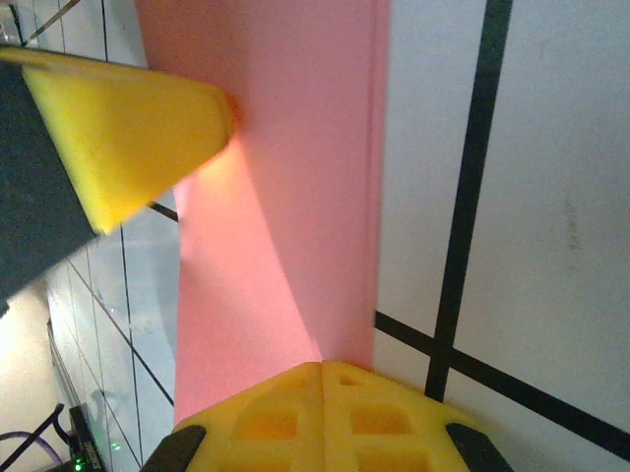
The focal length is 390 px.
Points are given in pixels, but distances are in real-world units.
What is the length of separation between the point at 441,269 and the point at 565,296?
17 millimetres

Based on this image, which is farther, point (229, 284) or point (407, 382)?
point (229, 284)

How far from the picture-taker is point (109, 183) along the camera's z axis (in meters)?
0.08

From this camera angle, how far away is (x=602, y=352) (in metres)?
0.05

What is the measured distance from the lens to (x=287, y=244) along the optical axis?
8.6cm

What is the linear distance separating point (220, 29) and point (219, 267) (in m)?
0.06

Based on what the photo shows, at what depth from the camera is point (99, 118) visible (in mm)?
77

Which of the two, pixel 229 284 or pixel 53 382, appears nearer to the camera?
pixel 229 284

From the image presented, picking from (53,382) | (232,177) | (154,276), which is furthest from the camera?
(53,382)

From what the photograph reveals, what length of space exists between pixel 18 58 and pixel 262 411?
0.255ft

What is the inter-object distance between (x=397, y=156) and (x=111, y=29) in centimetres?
15.2

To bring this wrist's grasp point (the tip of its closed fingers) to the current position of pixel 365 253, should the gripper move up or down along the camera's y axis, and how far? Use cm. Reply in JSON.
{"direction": "up", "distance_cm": 3.2}

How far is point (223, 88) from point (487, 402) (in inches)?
3.59

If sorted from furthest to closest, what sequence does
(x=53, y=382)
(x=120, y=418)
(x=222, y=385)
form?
(x=53, y=382) > (x=120, y=418) > (x=222, y=385)

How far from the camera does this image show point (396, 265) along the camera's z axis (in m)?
0.07

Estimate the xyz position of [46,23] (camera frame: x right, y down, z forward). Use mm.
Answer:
(-173, -141, 250)

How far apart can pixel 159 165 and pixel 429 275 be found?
0.06 m

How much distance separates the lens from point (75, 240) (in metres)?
0.08

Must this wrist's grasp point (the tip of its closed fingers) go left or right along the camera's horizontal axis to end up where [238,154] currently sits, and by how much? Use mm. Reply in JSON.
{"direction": "left", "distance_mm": 21}

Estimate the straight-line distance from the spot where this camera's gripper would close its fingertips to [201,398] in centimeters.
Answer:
7.3

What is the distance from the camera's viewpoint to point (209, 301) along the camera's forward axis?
12.3 centimetres

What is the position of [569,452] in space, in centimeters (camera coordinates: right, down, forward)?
(3.4, 2.8, 5.1)

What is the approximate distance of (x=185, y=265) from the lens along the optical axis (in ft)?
0.44

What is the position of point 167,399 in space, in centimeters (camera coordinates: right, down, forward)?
(-7.0, 7.6, 18.4)

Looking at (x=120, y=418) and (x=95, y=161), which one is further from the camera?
(x=120, y=418)

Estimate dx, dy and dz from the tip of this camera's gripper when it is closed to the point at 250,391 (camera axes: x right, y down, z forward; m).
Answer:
(-0.014, -0.005, -0.018)

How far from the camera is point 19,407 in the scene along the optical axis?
653 mm
